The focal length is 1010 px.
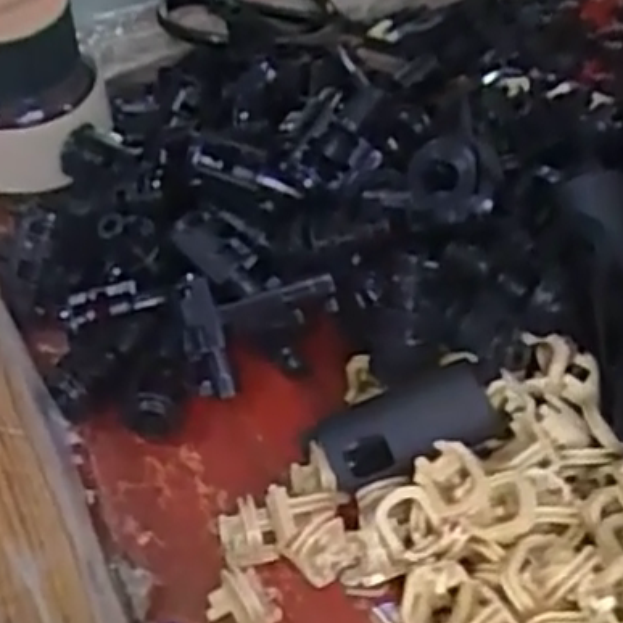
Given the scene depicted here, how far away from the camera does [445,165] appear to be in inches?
15.41

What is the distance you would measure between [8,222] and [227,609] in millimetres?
258

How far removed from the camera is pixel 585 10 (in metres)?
0.635

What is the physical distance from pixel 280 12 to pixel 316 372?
0.846ft

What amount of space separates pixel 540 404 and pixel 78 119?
25.2 centimetres

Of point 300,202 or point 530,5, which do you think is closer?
point 300,202

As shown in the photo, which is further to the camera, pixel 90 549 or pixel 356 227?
pixel 356 227

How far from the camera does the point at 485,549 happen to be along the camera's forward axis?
347 mm

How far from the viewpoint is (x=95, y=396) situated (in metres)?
0.422

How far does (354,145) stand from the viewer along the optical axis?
1.384 ft

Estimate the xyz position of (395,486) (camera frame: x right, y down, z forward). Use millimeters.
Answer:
(30, 62, 362)

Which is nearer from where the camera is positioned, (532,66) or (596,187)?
(596,187)

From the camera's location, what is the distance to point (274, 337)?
424 millimetres

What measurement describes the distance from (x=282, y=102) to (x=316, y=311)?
10.7 cm

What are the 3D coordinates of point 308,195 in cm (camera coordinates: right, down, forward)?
(-0.1, -4.9, 42.7)

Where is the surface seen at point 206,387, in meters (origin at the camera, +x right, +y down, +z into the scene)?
(-0.044, 0.032, 0.426)

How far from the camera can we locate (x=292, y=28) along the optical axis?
575 millimetres

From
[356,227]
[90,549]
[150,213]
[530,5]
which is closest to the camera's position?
[90,549]

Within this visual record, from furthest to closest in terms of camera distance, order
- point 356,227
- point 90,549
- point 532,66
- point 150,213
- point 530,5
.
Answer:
point 530,5, point 532,66, point 150,213, point 356,227, point 90,549

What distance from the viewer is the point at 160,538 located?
0.389m

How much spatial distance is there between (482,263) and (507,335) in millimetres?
30

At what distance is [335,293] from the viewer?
415 mm

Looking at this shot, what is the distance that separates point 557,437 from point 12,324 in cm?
23.3
